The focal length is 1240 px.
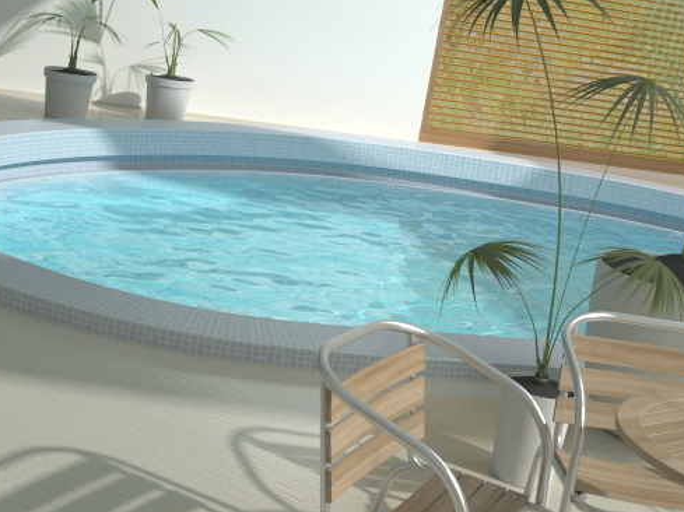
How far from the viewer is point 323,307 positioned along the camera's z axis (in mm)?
6736

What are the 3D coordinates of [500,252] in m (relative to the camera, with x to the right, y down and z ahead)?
(0.56, -0.01, 4.39)

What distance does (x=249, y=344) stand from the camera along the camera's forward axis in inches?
192

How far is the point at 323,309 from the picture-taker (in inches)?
263

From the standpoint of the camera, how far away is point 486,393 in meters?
5.02

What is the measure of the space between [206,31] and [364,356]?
584cm

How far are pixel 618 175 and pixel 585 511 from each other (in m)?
8.93

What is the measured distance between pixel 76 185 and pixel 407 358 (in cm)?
582

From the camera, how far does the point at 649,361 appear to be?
360cm

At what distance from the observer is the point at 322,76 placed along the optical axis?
36.4ft

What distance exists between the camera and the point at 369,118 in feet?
37.2

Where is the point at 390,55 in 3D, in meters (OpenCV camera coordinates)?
(0.45, -1.83, 11.22)

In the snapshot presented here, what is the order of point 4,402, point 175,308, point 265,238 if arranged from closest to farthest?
point 4,402 < point 175,308 < point 265,238

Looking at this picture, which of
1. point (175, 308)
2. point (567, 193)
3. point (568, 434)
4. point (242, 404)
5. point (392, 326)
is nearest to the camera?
point (392, 326)

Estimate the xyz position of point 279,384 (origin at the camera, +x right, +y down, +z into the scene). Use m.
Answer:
(-0.24, 0.48, 4.72)

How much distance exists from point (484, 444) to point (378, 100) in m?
7.13

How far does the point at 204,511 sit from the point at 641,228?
25.5ft

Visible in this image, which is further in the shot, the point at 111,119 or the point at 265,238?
the point at 111,119

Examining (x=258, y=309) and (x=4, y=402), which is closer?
(x=4, y=402)

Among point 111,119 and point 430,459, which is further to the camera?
point 111,119

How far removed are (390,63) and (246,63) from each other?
1.34 meters

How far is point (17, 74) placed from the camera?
409 inches

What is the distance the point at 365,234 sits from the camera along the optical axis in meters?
8.65
